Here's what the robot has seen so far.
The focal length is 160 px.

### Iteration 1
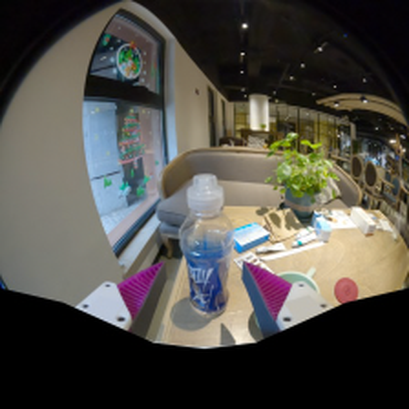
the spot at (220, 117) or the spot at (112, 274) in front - the spot at (112, 274)
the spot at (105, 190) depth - 0.8 meters
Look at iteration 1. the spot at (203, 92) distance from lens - 2.7 meters

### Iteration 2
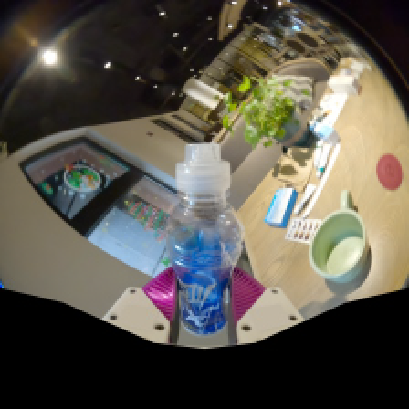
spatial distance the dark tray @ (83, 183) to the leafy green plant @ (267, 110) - 1.3 meters
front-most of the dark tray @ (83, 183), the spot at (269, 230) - the spot at (269, 230)

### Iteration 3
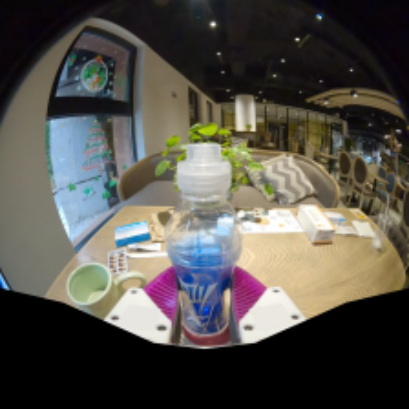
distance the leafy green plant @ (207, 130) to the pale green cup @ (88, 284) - 0.5 meters

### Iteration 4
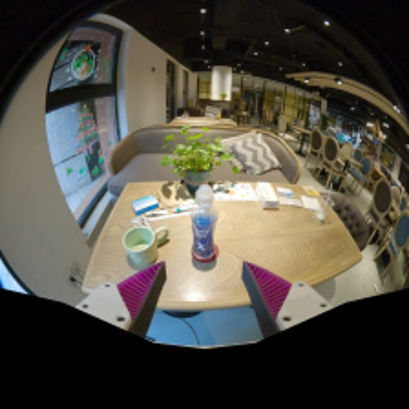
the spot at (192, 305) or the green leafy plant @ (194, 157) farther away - the green leafy plant @ (194, 157)
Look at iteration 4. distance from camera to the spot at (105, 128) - 1.3 meters
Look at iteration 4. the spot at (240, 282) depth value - 0.4 meters
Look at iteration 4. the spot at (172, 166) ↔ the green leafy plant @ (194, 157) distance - 0.8 meters
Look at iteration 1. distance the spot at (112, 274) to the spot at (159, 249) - 0.6 meters
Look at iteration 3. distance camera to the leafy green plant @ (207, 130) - 0.4 meters
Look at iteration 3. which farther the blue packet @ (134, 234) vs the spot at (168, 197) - the spot at (168, 197)
